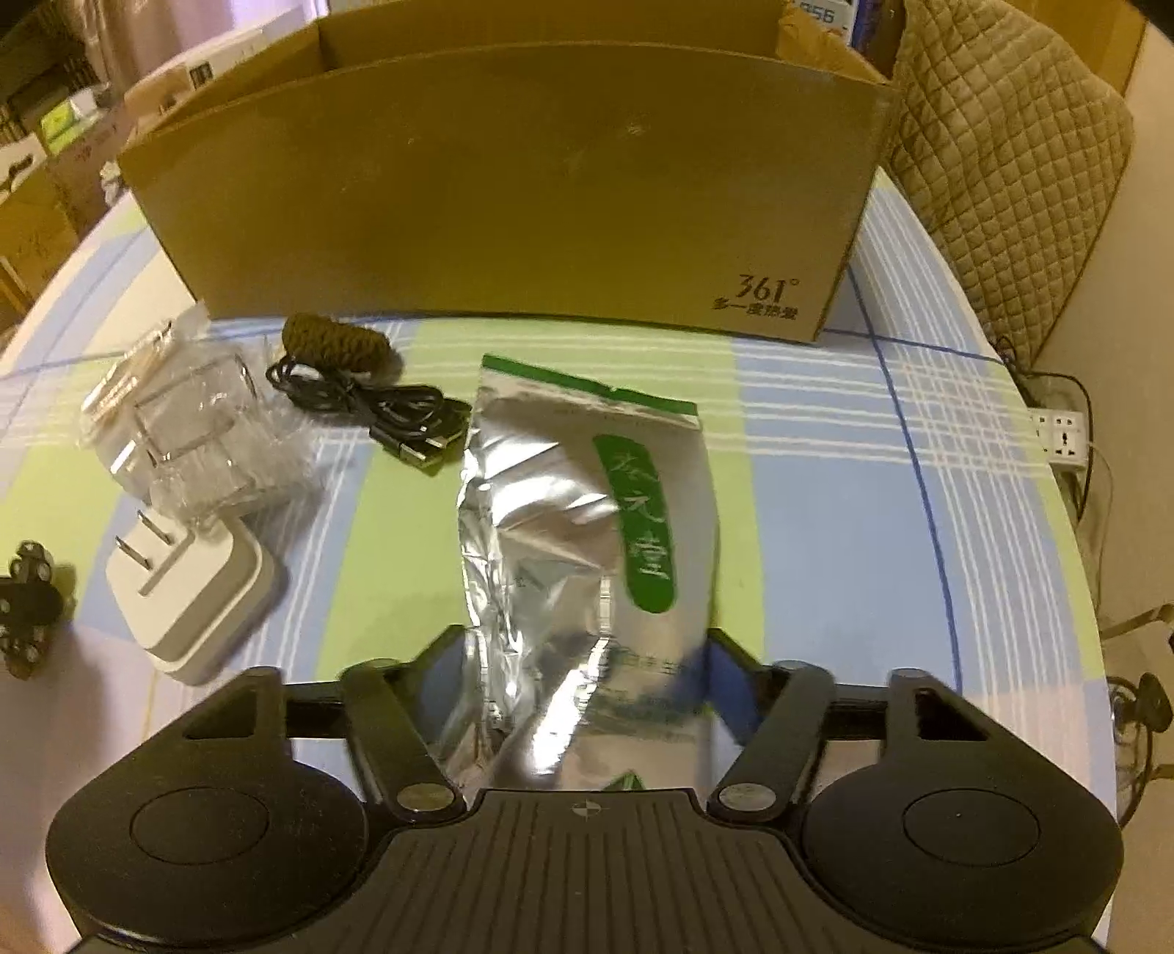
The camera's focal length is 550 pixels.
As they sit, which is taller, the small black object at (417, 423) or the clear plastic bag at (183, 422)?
The clear plastic bag.
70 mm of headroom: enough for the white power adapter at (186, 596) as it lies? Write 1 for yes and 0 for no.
1
